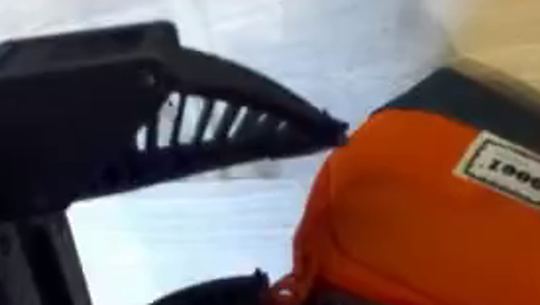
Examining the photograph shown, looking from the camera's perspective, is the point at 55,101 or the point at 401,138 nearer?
the point at 55,101

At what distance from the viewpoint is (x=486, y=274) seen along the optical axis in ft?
0.687

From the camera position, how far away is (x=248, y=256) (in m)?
0.368

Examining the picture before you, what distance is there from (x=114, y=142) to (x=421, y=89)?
127mm

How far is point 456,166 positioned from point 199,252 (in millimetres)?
195

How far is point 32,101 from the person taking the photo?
6.95 inches

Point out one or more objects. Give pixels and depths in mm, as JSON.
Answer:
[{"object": "white label", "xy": [521, 178], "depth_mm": 226}]

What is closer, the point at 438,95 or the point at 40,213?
the point at 40,213

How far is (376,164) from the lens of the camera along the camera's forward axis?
9.06 inches

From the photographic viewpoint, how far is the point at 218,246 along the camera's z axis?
14.91 inches

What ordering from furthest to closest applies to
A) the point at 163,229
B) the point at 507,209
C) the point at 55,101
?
the point at 163,229
the point at 507,209
the point at 55,101

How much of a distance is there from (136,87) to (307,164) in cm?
16.5

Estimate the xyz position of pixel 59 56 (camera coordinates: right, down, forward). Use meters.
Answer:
(-0.052, -0.024, 0.181)

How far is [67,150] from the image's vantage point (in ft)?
0.592

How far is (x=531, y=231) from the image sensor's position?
0.713ft

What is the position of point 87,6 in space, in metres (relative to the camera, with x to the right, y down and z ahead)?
(-0.098, -0.077, 0.395)

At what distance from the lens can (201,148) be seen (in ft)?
0.628
